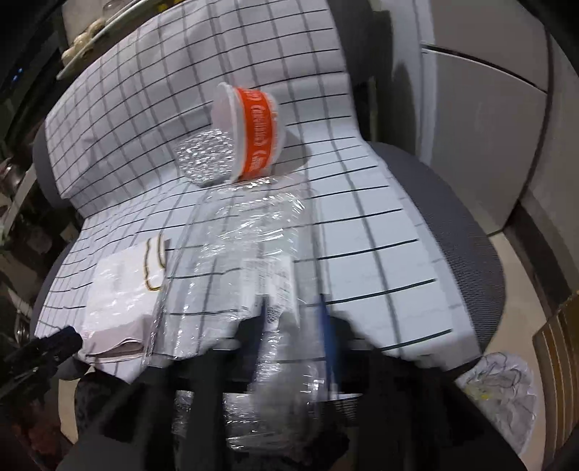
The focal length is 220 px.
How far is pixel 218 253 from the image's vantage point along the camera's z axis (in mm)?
206

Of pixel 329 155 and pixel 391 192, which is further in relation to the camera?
pixel 329 155

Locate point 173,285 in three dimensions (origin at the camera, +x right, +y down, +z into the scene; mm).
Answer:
(-113, 37, 191)

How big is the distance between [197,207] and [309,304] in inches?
7.99

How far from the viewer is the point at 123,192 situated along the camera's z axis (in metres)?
0.374

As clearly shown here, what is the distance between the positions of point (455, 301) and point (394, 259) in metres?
0.058

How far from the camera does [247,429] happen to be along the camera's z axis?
0.342 ft

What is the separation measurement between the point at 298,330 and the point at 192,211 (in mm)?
209

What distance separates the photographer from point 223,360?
0.071 m

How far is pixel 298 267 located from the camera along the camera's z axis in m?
0.176

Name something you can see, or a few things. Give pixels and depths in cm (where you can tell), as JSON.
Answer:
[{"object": "clear bag", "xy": [502, 391]}, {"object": "crumpled clear plastic packaging", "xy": [253, 254]}, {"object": "orange-banded white cup", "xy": [249, 134], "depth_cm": 22.8}]

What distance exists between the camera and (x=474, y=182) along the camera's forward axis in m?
0.411

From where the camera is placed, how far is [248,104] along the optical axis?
0.217 m

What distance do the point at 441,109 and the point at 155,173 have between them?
0.555m

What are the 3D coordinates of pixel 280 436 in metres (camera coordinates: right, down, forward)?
(-0.007, 0.114, 0.099)

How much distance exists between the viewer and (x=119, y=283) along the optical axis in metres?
0.201

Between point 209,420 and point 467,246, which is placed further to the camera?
point 467,246
